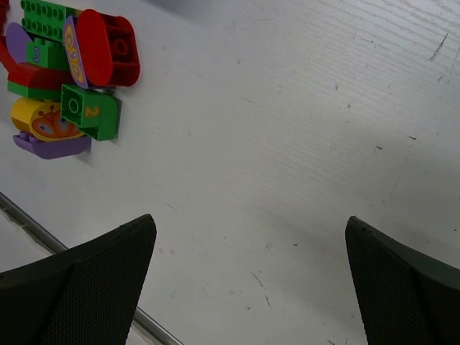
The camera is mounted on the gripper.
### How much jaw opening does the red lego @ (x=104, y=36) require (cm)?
Around 4.8 centimeters

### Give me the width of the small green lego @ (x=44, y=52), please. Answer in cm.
Around 2.6 centimeters

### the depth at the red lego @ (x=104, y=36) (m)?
Around 0.270 meters

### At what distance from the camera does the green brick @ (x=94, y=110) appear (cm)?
Around 30.0 centimeters

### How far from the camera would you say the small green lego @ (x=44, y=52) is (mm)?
Around 291 millimeters

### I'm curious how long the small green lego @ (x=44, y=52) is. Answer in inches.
Around 1.5 inches

